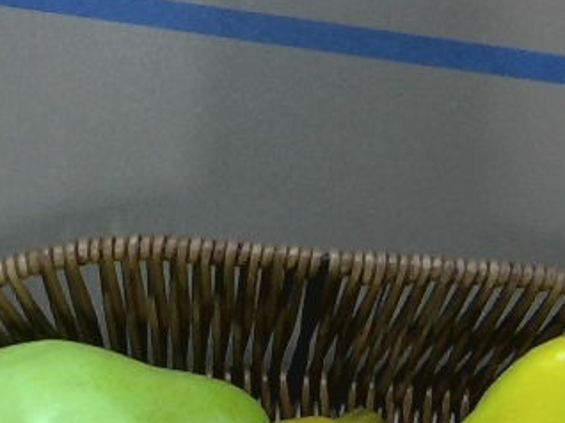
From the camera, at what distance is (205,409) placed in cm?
18.6

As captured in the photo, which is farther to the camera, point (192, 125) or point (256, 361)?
point (192, 125)

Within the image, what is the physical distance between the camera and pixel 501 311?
8.90 inches

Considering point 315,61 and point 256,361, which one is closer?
point 256,361

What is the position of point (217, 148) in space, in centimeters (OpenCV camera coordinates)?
(-2.0, -1.9, 25.4)

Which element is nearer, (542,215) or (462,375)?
(462,375)

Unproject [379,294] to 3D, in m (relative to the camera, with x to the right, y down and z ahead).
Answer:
(0.026, 0.022, 0.222)

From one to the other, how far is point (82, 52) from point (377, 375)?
13.2cm

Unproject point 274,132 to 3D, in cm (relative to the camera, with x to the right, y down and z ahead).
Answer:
(-0.3, -2.5, 25.7)

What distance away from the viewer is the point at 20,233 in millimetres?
241

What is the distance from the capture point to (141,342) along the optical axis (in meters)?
0.228

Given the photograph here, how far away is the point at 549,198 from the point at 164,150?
123 millimetres

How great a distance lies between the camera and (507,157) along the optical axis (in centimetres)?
26.7

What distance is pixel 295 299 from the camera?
22.0 centimetres

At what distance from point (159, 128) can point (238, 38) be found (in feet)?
0.127

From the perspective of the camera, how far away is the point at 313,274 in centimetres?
21.4

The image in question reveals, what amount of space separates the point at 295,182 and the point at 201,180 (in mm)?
29

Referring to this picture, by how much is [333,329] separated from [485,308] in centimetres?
4.1

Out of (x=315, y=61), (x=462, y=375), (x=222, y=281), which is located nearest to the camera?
(x=222, y=281)

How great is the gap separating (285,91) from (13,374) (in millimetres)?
126

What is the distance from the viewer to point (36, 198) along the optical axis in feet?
0.797

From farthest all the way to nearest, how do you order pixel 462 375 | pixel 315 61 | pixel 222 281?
pixel 315 61
pixel 462 375
pixel 222 281

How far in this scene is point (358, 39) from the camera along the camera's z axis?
0.872 feet
